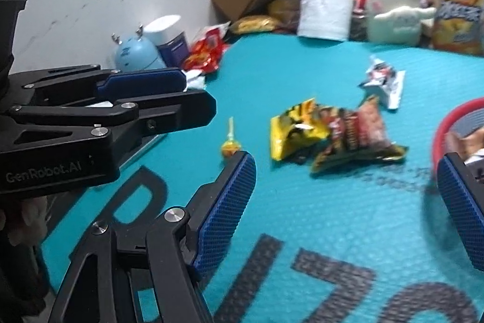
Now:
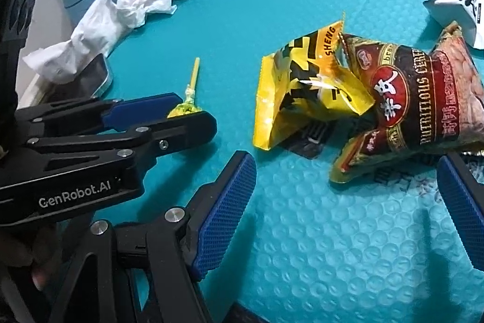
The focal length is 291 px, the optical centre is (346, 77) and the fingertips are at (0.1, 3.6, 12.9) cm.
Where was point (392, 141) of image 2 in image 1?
[337, 148]
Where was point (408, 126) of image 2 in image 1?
[344, 141]
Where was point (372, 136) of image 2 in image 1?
[329, 147]
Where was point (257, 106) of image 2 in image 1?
[271, 141]
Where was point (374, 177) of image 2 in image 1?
[332, 171]
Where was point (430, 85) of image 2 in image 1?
[353, 123]
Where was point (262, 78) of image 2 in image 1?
[272, 128]
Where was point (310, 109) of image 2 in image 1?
[300, 138]
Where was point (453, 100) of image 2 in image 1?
[364, 130]
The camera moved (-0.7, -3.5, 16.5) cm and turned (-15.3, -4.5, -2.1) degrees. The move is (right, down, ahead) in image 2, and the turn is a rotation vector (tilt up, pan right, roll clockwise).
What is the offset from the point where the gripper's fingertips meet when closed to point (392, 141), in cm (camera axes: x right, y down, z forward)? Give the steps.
Same point in image 1: (337, 148)
Lens distortion: small
Without the rotation = (337, 148) rotated by (15.3, 4.5, 2.1) degrees = (359, 69)
Parallax in y = 69 - 141 = -72 px
Pixels from centre = 69 - 77 = -8 px
Depth = (focal length * move down - pixels from centre * move ahead) / parallax = (291 * (-3.5) - (-8) * 16.5) / (-72) = (-1018.5 - (-132)) / (-72) = -886.5 / (-72) = 12.3 cm
Right of the camera = (x - centre x) * depth / focal length = (392 - 346) * 12.3 / 291 = 1.9 cm
Down from the camera = (y - centre y) * depth / focal length = (141 - 77) * 12.3 / 291 = 2.7 cm
From the fingertips = (right, down, depth) - fingertips = (1.9, 2.7, 12.3) - (0.1, 3.6, 12.9) = (1.8, -0.9, -0.6) cm
Would closing now pinch that exact spot? maybe
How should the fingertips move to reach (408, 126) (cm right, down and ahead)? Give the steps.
Same point in image 1: (344, 141)
Lens distortion: small
Without the rotation = (344, 141) rotated by (15.3, 4.5, 2.1) degrees = (366, 63)
Parallax in y = 63 - 126 = -63 px
Pixels from centre = 63 - 77 = -14 px
Depth = (focal length * move down - pixels from centre * move ahead) / parallax = (291 * (-3.5) - (-14) * 16.5) / (-63) = (-1018.5 - (-231)) / (-63) = -787.5 / (-63) = 12.5 cm
Right of the camera ~ 2.8 cm
Down from the camera ~ 2.2 cm
From the fingertips = (right, down, depth) - fingertips = (2.8, 2.2, 12.5) - (0.1, 3.6, 12.9) = (2.7, -1.4, -0.4) cm
Would closing now pinch that exact spot? maybe
